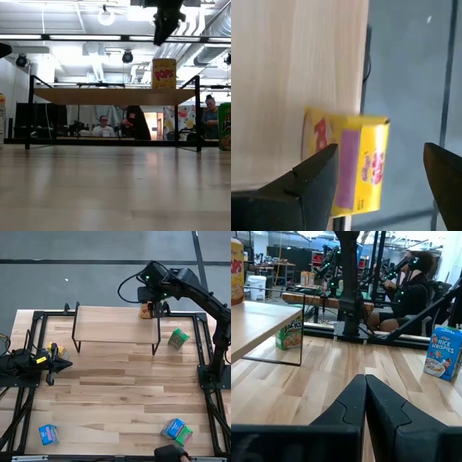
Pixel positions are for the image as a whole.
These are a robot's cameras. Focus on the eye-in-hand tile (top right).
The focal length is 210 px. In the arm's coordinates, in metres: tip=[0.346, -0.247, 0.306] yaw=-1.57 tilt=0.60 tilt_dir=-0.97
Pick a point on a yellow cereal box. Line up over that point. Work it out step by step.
Yellow cereal box: at (353, 160)
Going straight down, the gripper lands at: (351, 141)
Error right in the image ≈ 0.001 m
Error up in the image ≈ -0.014 m
Image right, in the arm's axes = (cos(yaw), sin(yaw)) = (cos(-1.57), sin(-1.57)) = (0.001, -1.000)
Image up, in the arm's axes = (-sin(yaw), cos(yaw)) = (1.000, 0.001)
Move = error right × image right + error up × image up = 0.001 × (0.001, -1.000) + (-0.014) × (1.000, 0.001) = (-0.014, -0.001) m
New position = tip + move = (0.346, -0.247) + (-0.014, -0.001) = (0.332, -0.248) m
Distance to move = √((-0.014)² + (-0.001)²) = 0.014 m
Lined up before the move (within 0.02 m)? 0.014 < 0.02, so yes
